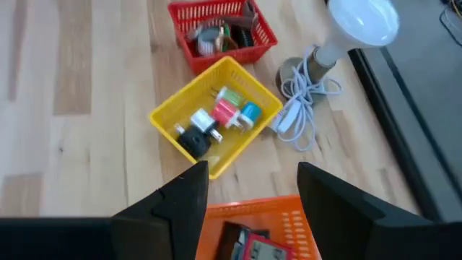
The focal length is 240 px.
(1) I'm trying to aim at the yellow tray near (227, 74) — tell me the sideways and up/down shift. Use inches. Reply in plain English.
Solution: I'd say 0.7 in to the left and 0.4 in up.
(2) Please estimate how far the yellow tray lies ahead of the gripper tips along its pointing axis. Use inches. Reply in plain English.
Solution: I'd say 11.0 in.
